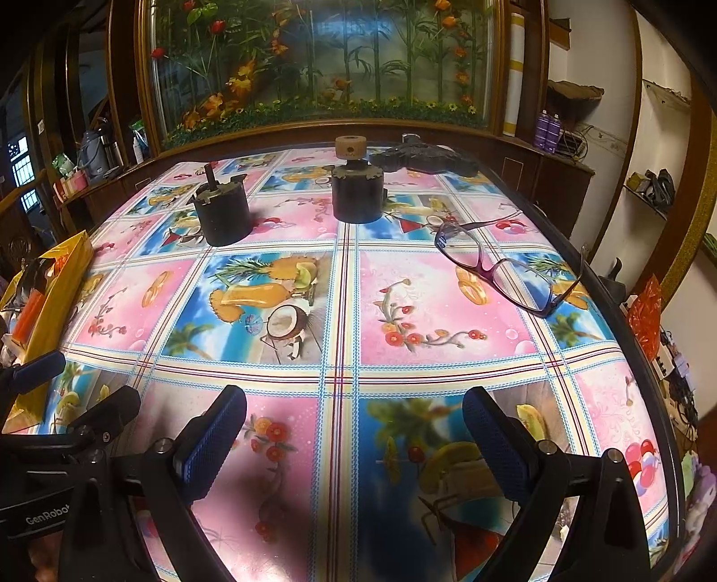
Is point (x=197, y=315) less than 4.5 in out from the lens? Answer yes or no.

no

Is the cloth @ (x=430, y=372) less than 10 in out from the lens? Answer yes or no.

yes

Is point (x=424, y=487) less than 6 in out from the lens? Answer yes or no.

yes

Is point (x=360, y=104) less than 89 in out from the lens? Answer yes or no.

yes

Is point (x=445, y=171) less than 10 in out from the lens? Answer yes or no.

no

Is point (x=135, y=326) less than 3.5 in out from the lens? Answer yes or no.

no

How far does point (x=370, y=225) lie from the point of view of this shot in inches? Roughly is fine. Just the number.

12

Range to point (x=185, y=414) in inches? Roughly is fine. Just the number.

6

